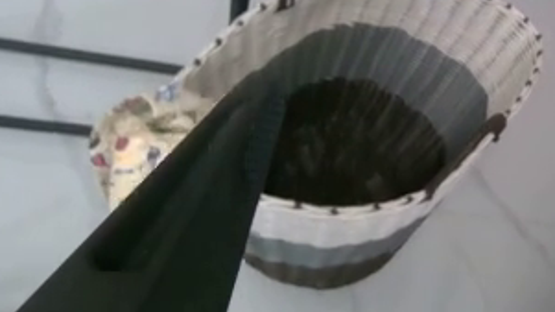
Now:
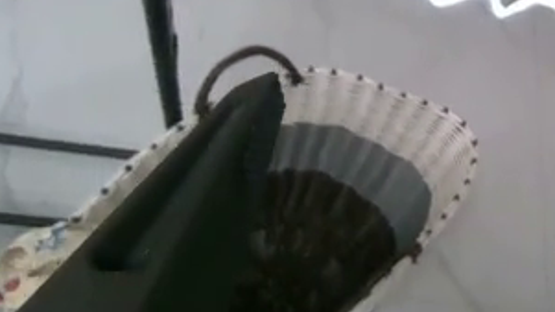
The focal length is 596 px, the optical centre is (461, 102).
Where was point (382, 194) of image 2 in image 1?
[432, 102]
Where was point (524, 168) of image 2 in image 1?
[550, 94]
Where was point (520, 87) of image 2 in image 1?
[542, 19]
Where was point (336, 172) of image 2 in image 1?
[385, 81]
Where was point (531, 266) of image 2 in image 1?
out of view
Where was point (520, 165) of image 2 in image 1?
[547, 91]
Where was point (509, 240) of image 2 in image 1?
[541, 161]
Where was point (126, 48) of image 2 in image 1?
out of view
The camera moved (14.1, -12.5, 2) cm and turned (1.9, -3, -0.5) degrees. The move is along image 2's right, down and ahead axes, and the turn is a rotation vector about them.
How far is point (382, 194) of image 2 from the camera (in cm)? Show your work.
Same point in image 1: (432, 102)
Lens distortion: small
Corrected for the turn = (432, 102) rotated by (-1.9, 3, 0.5) degrees = (463, 122)
Shift in x = 463 - 382 = 81 px
Pixels from centre = 463 - 461 = 2 px
Depth = (focal length * move right - pixels from centre * move ahead) / shift = (596 * 14.1 - 2 * 2) / 81 = (8403.6 - 4) / 81 = 8399.6 / 81 = 103.7 cm
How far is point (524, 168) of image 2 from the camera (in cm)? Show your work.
Same point in image 1: (550, 94)
Lens distortion: small
Corrected for the turn = (550, 94) rotated by (-1.9, 3, 0.5) degrees = (582, 115)
Shift in x = 582 - 524 = 58 px
Pixels from centre = 582 - 461 = 121 px
Depth = (focal length * move right - pixels from centre * move ahead) / shift = (596 * 14.1 - 121 * 2) / 58 = (8403.6 - 242) / 58 = 8161.6 / 58 = 140.7 cm
